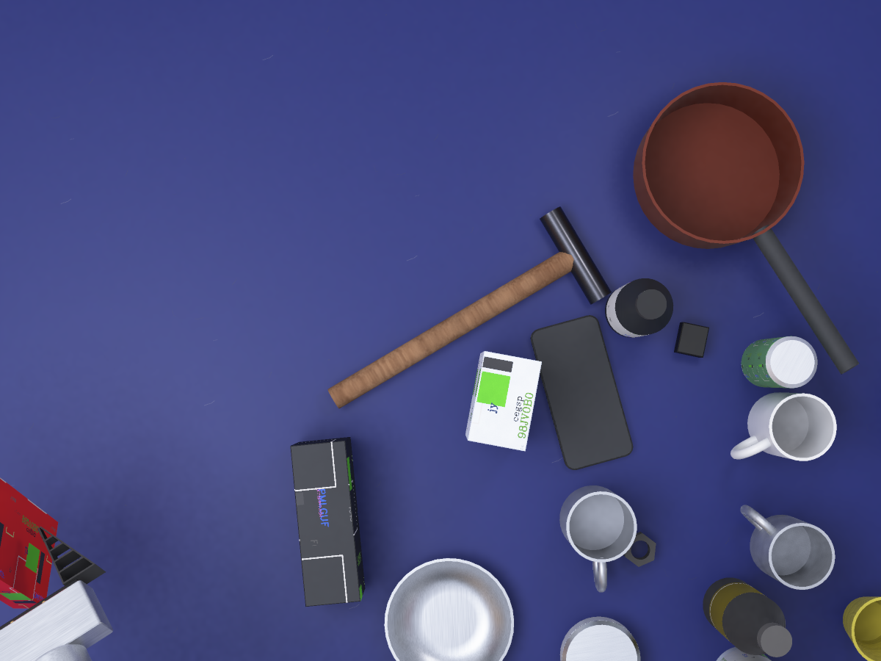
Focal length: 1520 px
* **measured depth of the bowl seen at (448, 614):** 5.5 feet
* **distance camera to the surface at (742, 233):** 5.5 feet
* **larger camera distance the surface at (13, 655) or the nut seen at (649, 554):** the nut seen at (649, 554)
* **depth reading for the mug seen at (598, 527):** 5.5 feet
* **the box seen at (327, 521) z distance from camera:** 5.2 feet
